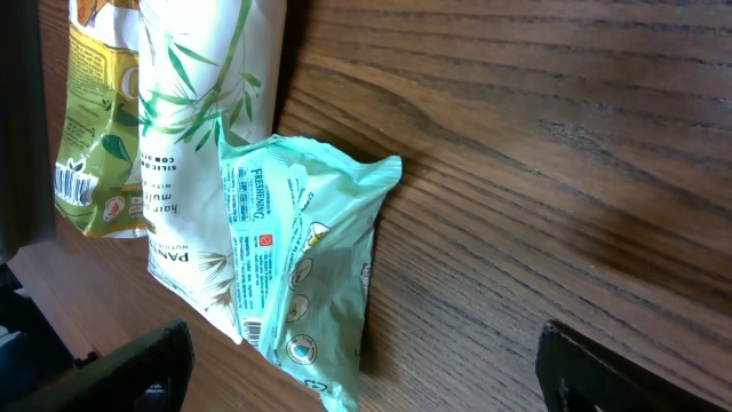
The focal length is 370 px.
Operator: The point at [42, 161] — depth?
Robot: around 0.361 m
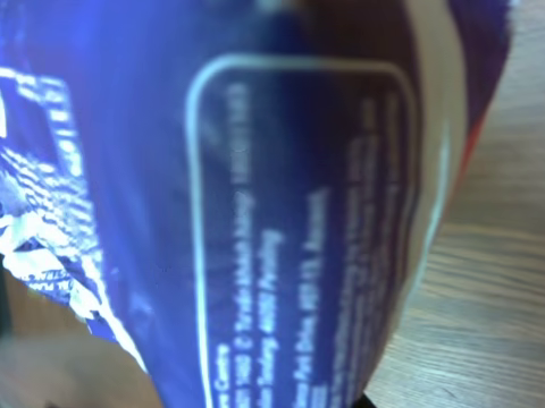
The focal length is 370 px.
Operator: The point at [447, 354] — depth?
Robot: around 0.252 m
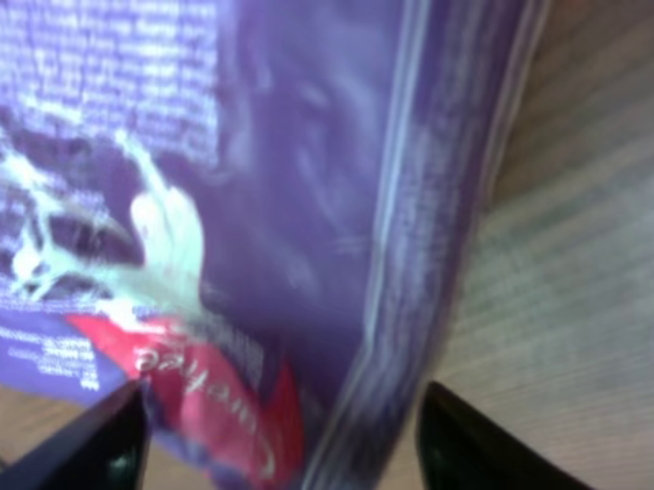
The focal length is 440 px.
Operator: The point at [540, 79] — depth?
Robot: around 0.087 m
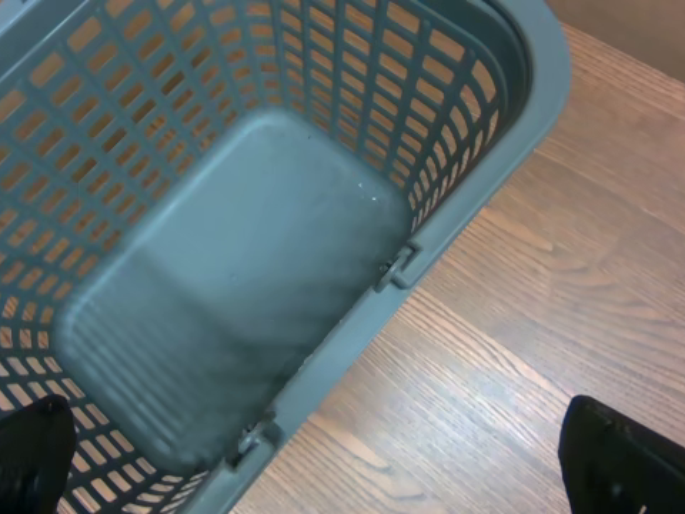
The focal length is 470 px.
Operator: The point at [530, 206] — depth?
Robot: around 0.523 m
